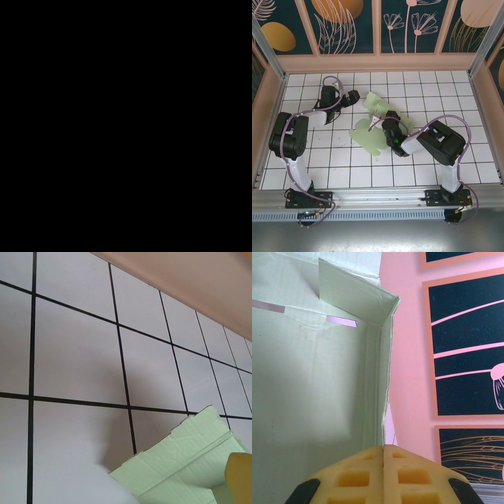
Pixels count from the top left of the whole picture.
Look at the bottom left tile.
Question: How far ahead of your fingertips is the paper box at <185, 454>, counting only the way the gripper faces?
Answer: 0.066 m

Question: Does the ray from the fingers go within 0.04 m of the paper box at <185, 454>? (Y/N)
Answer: N

